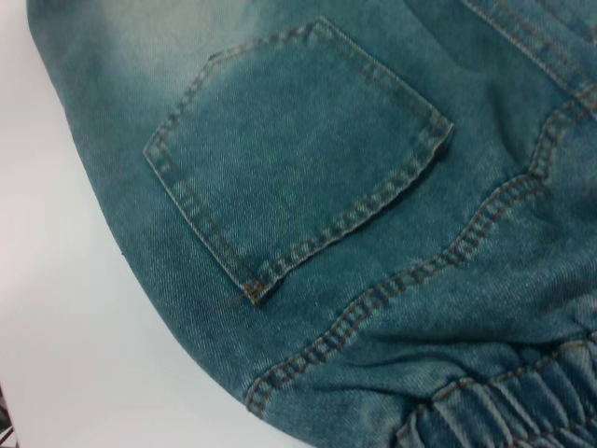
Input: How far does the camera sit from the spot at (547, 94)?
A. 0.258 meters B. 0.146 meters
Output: A
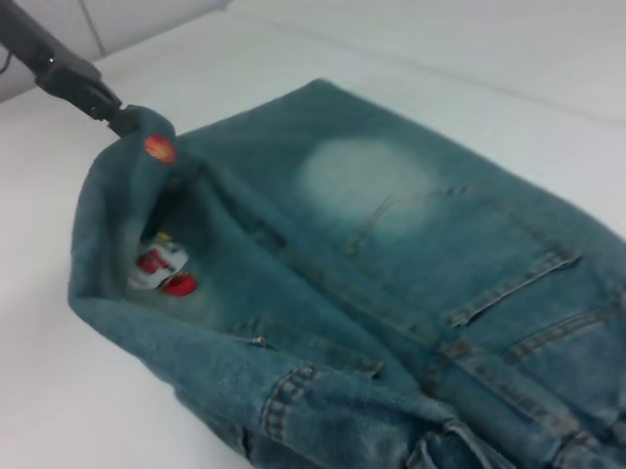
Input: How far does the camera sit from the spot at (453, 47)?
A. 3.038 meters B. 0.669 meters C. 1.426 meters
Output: B
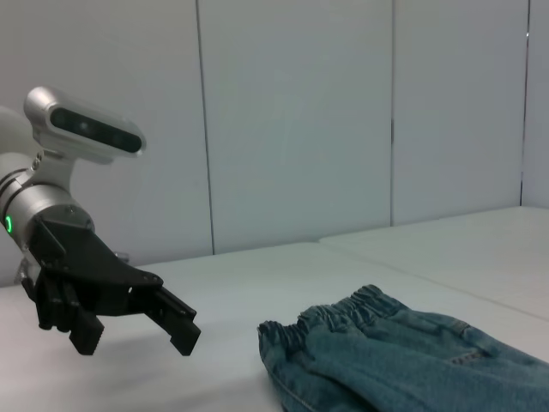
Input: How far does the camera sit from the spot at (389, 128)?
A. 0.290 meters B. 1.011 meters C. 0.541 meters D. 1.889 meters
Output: B
